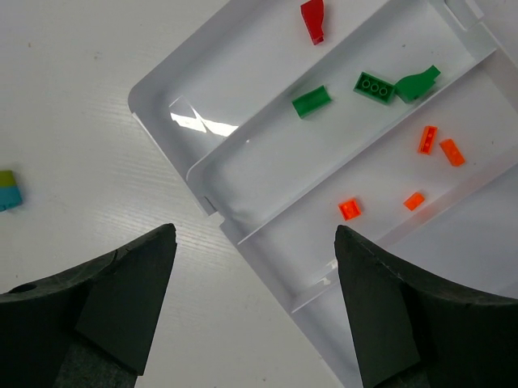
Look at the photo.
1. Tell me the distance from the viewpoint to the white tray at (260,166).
about 30.9 centimetres
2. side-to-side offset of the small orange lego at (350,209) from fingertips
right 8.3 centimetres
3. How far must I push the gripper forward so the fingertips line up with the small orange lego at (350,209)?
about 9.5 centimetres
